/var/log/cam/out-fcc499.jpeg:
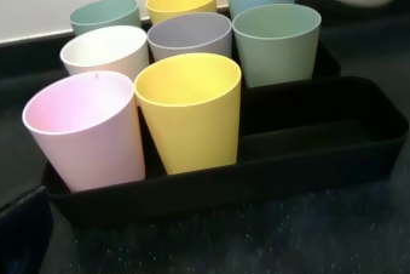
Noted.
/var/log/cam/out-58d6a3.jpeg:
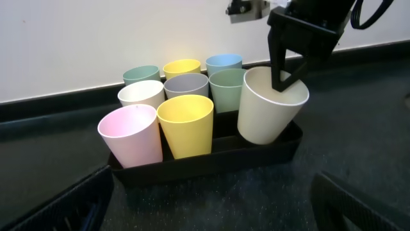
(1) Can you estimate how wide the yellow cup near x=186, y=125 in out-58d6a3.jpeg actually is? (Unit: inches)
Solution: 2.6
